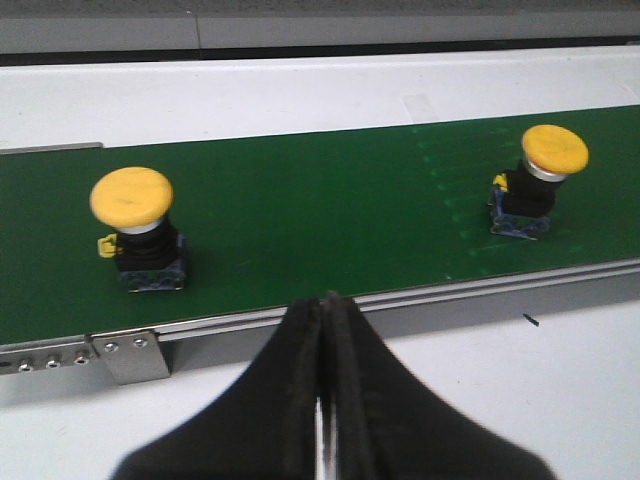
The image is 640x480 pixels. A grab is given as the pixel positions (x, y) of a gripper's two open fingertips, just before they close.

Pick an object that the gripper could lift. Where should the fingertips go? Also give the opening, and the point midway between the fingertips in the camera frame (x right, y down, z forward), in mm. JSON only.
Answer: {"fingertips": [[512, 136], [556, 227]], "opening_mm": 81, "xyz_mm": [139, -26, 324]}

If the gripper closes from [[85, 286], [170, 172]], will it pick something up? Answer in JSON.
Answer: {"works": true}

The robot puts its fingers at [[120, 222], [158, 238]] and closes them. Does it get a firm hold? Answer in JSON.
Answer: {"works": false, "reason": "too_narrow"}

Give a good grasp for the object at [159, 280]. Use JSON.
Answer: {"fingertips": [[85, 229], [198, 227]]}

